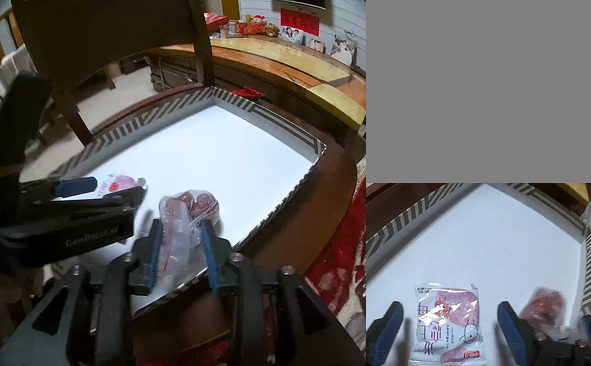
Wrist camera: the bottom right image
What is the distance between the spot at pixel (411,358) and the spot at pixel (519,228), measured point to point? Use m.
about 0.206 metres

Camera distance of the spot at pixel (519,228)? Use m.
about 0.216 metres

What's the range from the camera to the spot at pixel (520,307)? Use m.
about 0.162 metres

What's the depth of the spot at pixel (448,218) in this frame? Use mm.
about 191 millimetres

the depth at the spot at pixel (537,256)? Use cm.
about 20.0 centimetres

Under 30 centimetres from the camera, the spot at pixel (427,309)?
yes

